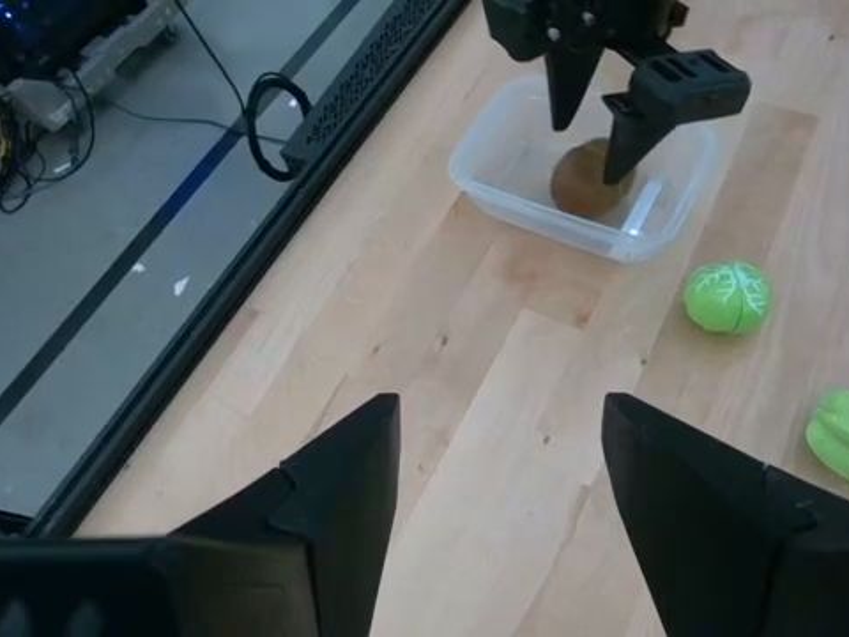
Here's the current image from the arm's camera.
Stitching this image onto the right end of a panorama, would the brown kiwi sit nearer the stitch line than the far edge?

no

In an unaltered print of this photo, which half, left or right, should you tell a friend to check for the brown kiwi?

right

